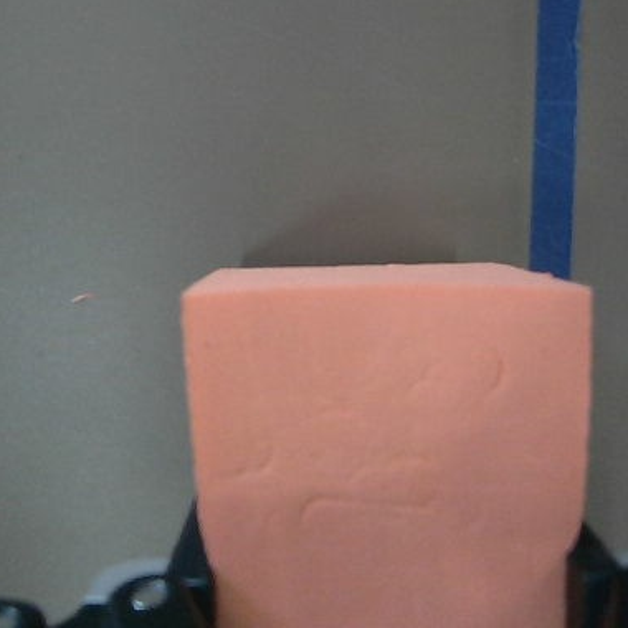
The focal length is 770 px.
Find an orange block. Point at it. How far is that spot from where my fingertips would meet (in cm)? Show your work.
Where the fingertips would meet: at (373, 510), depth: about 16.0 cm
Orange block: at (390, 412), depth: about 11.8 cm
Forward = object depth - fingertip depth = 11.8 - 16.0 = -4.2 cm
Right of the fingertips: about -0.1 cm
Down from the fingertips: about -3.0 cm
Total distance = sqrt(forward^2 + right^2 + down^2) = sqrt((-4.2)^2 + (-0.1)^2 + (-3.0)^2) = 5.2 cm
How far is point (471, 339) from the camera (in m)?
0.12
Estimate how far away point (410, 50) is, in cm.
18.2
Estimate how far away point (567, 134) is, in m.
0.18
